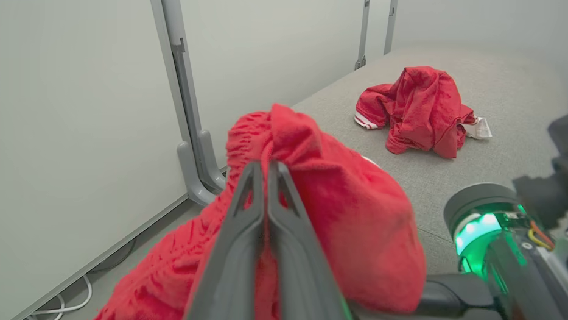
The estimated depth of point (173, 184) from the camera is 32.6 in.
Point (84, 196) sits 24.5 in from the camera.
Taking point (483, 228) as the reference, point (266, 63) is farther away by 32.9 in.
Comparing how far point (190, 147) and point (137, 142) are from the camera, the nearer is point (137, 142).
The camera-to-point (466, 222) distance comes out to 6.6 in.
